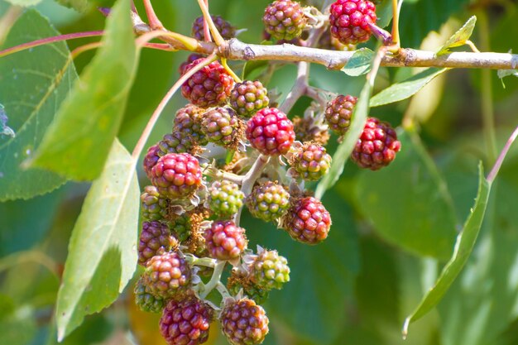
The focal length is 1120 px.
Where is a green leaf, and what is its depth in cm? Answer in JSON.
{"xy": [101, 244], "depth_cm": 28.9}
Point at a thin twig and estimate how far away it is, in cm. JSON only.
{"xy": [165, 103], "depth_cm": 30.8}
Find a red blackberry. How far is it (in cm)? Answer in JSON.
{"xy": [376, 146], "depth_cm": 32.6}
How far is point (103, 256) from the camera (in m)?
0.289
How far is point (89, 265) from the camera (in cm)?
28.5
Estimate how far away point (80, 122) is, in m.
0.260
